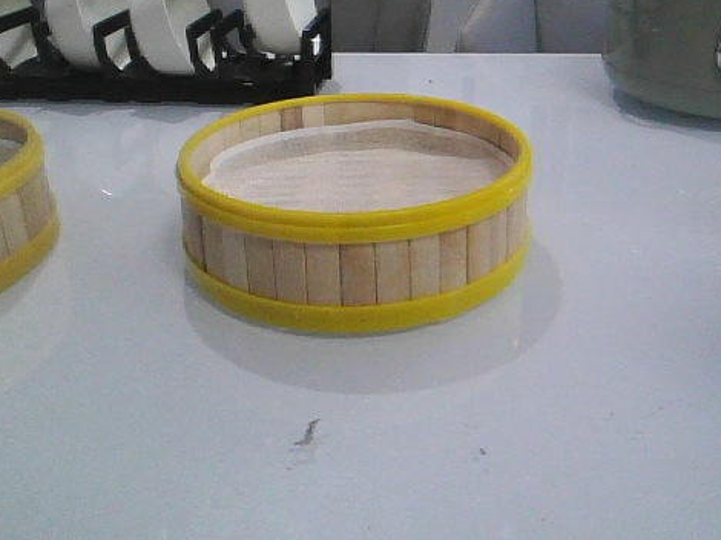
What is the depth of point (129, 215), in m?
0.541
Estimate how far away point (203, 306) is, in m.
0.433
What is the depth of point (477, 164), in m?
0.533
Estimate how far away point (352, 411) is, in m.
0.352
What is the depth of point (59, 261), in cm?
48.3
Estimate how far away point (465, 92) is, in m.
0.824
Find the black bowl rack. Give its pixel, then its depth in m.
(16, 63), 0.848 m
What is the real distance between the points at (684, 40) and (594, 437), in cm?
44.3
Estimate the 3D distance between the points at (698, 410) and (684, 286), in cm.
11.9
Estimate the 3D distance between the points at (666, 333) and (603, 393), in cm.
6.6
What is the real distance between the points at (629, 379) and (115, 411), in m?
0.246
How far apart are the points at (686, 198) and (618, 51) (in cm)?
21.9
